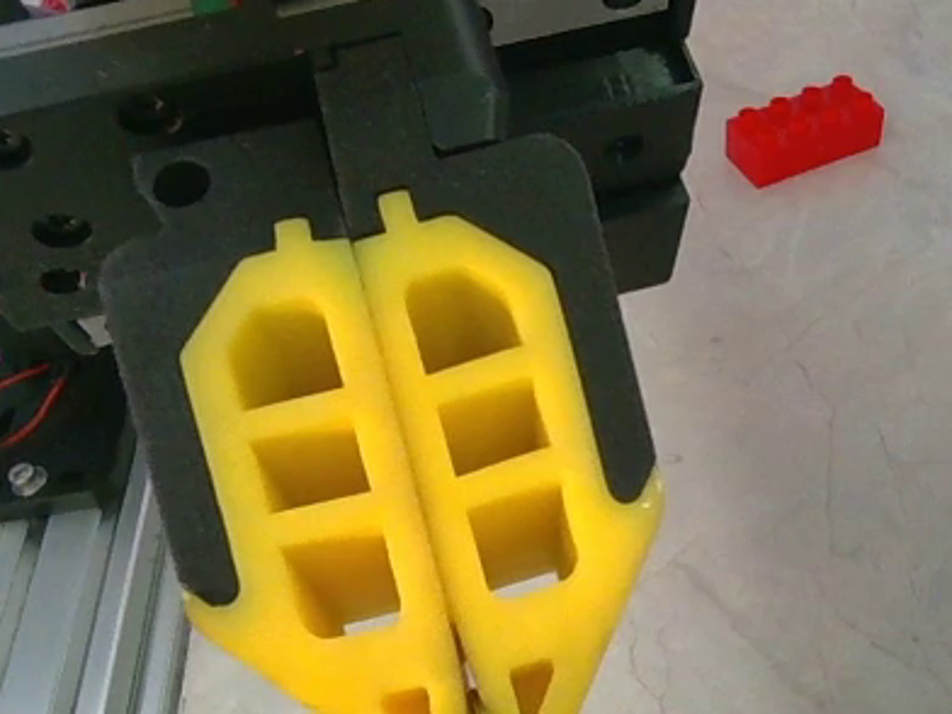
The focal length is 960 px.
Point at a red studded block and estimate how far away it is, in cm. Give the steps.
Position in the image: (834, 122)
Edges: (730, 156), (877, 104)
Size in the image = √((877 − 730)² + (156 − 104)²) = 156 px
Real size ≈ 6.7 cm
Depth = focal length × real size / size in the image = 960 × 6.7 / 156 = 41.2 cm
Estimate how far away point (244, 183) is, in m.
0.103
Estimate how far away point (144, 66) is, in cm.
10.4
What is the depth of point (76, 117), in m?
0.103
